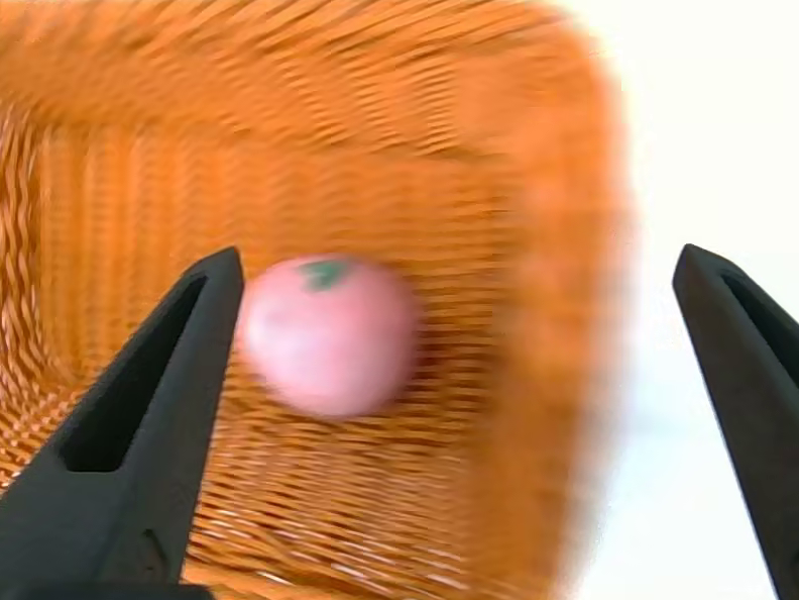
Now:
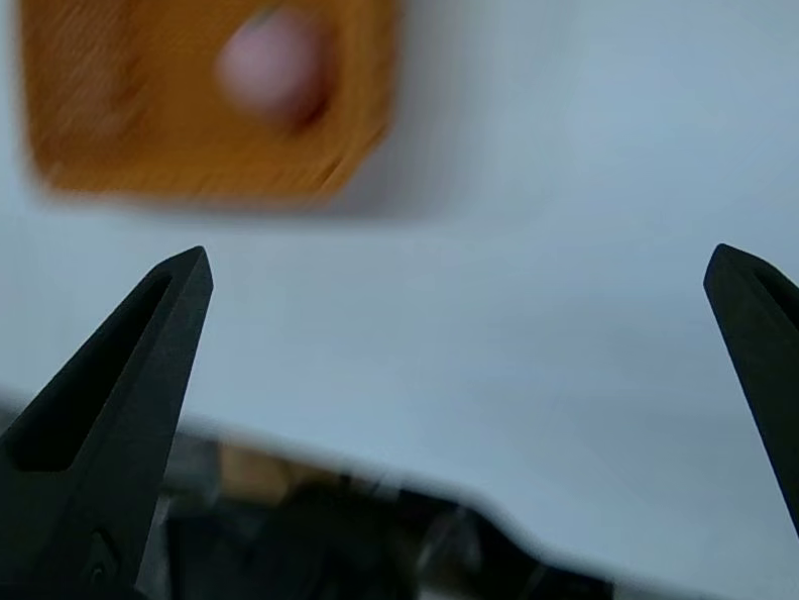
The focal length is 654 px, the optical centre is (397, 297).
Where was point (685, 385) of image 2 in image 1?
out of view
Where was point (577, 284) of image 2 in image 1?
out of view
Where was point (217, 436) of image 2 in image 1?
out of view
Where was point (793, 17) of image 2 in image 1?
out of view
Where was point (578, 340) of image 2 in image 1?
out of view
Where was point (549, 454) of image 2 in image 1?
out of view
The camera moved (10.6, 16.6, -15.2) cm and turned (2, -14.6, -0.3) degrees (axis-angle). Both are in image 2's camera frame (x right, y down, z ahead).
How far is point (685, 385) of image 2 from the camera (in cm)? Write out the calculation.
Match in image 1: out of view, so can't triangulate
Depth by eye: about 33.8 cm
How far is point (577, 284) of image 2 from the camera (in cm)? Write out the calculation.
Match in image 1: out of view, so can't triangulate
Depth by eye: about 36.3 cm
